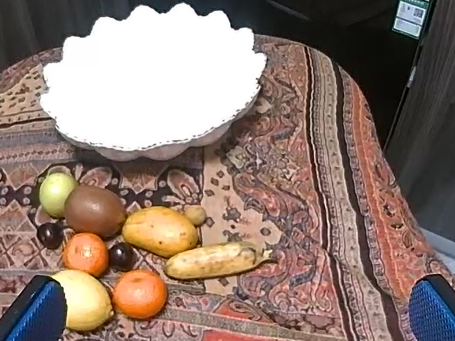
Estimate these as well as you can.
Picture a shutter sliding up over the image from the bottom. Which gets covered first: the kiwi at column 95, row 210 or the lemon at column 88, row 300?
the lemon

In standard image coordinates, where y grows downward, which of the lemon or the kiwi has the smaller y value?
the kiwi

